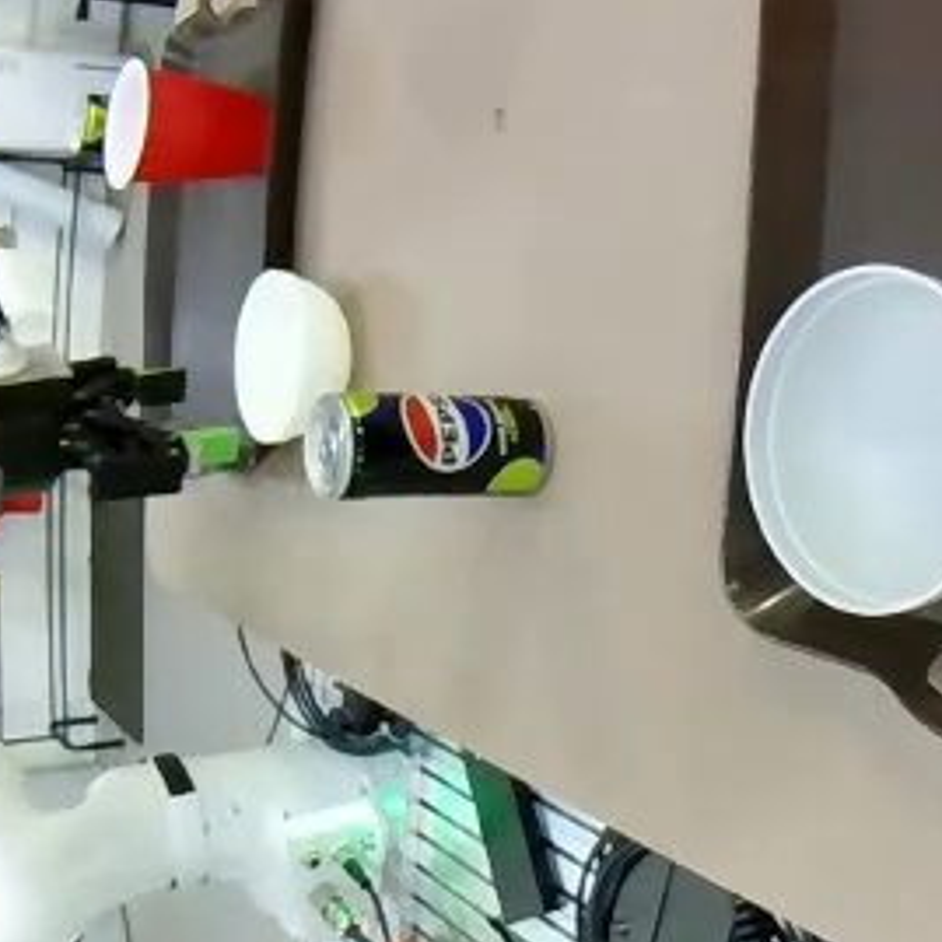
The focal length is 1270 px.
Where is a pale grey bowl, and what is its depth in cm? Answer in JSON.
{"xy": [887, 442], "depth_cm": 44.9}
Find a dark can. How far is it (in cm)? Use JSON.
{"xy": [442, 442], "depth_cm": 59.8}
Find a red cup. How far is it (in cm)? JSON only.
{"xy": [187, 124], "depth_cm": 81.5}
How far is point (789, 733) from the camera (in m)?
0.522
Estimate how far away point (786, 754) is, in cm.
52.3
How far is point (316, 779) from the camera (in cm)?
108.8
